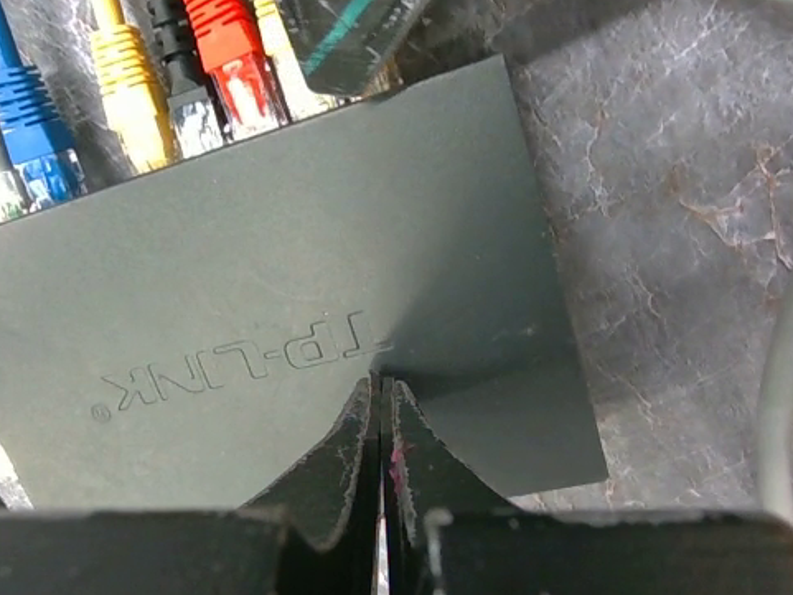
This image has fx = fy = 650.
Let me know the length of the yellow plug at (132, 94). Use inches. 1.3
